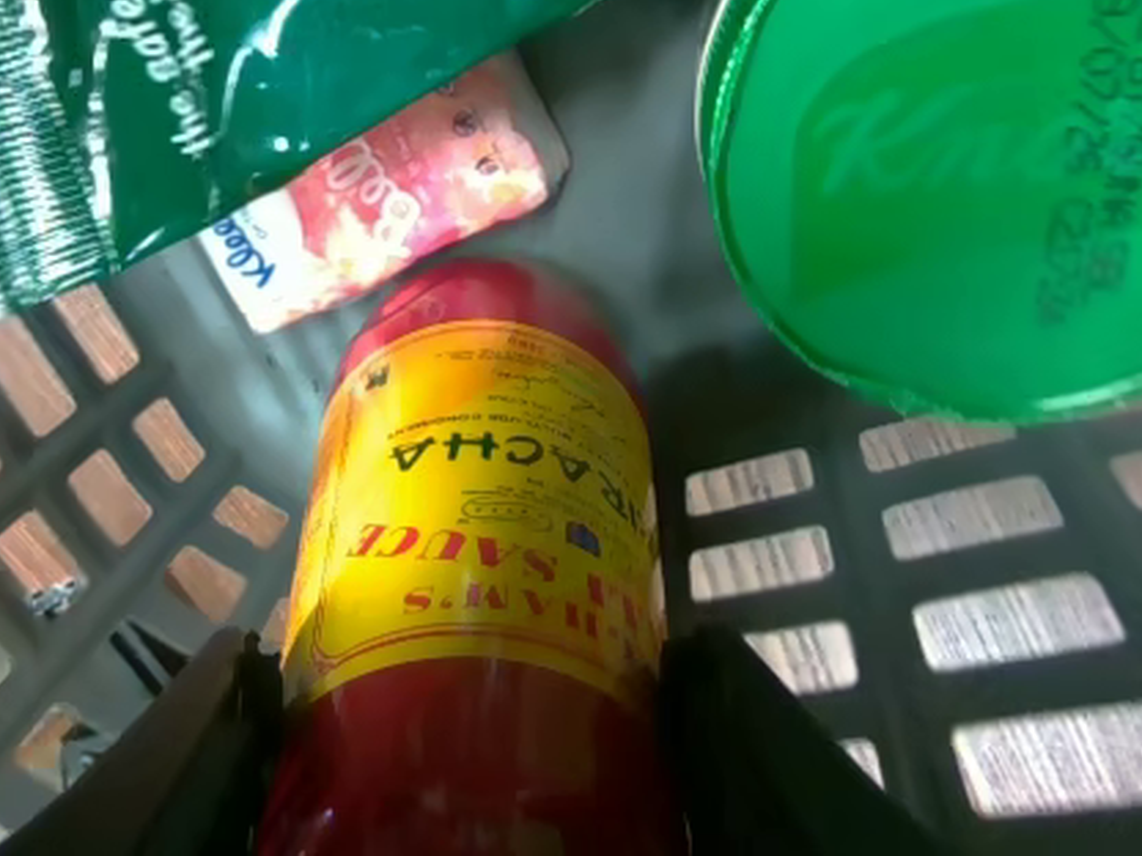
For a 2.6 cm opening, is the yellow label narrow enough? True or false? False.
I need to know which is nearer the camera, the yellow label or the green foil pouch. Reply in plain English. That would be the yellow label.
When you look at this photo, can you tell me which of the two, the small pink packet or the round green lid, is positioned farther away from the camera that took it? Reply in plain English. The small pink packet is the more distant one.
